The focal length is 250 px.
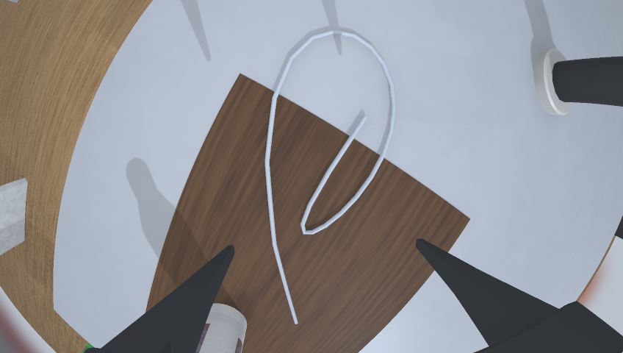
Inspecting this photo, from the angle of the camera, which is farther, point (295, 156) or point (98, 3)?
point (98, 3)

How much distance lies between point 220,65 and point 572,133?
486mm

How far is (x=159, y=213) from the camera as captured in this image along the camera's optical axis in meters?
0.22

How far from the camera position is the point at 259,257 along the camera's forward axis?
234mm

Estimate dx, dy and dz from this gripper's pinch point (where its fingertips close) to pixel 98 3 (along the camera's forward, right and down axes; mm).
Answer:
(713, -1324, -1110)

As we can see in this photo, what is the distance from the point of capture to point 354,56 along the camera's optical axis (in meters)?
0.20

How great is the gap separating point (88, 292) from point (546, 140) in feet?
2.30

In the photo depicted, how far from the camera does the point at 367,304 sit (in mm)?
255

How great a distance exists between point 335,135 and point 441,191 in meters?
0.12

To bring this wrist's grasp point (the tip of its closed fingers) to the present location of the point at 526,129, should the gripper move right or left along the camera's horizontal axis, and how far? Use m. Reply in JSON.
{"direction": "right", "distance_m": 0.254}

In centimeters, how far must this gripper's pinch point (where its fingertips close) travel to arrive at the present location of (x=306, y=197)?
9.3

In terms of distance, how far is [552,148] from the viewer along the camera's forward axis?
0.745 ft

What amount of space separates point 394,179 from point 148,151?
0.784ft

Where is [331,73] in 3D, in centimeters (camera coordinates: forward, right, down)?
(20.0, 1.7, -8.9)

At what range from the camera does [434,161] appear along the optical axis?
222 mm

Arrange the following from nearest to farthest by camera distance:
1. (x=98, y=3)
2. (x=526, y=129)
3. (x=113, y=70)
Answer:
(x=113, y=70)
(x=526, y=129)
(x=98, y=3)

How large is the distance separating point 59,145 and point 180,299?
189.6cm

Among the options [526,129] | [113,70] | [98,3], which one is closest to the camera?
[113,70]

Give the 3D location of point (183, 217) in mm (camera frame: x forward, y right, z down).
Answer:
(221, -127, 41)

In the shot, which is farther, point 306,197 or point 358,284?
point 358,284

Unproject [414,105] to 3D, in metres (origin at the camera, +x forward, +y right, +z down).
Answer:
(0.209, 0.096, -0.066)

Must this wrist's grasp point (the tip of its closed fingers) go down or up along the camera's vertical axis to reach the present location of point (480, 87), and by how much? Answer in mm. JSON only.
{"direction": "up", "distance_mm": 133}

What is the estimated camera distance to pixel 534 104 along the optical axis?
213 mm

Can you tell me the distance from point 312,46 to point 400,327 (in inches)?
13.43

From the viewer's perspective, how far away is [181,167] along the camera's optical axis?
0.21 m

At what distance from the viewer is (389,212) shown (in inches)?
9.06
